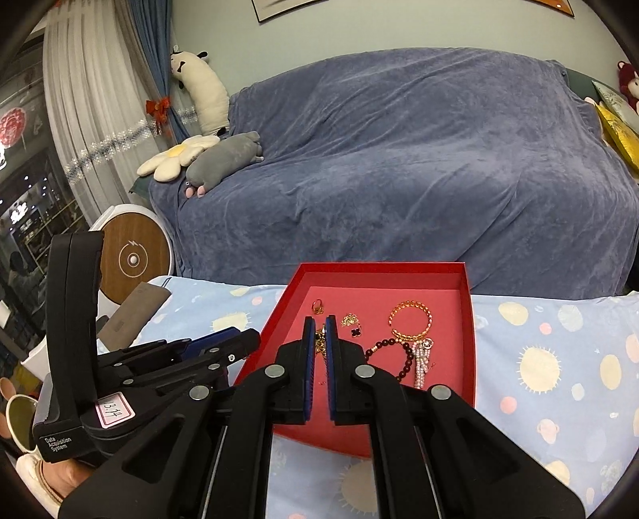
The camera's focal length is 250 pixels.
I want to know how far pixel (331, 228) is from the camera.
77.6 cm.
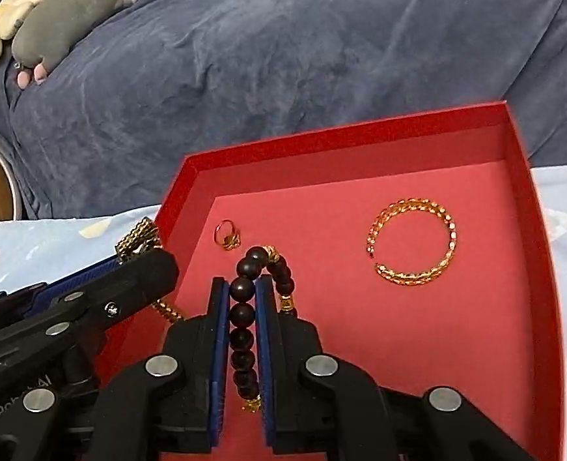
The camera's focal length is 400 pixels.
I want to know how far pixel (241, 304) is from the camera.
11.8 cm.
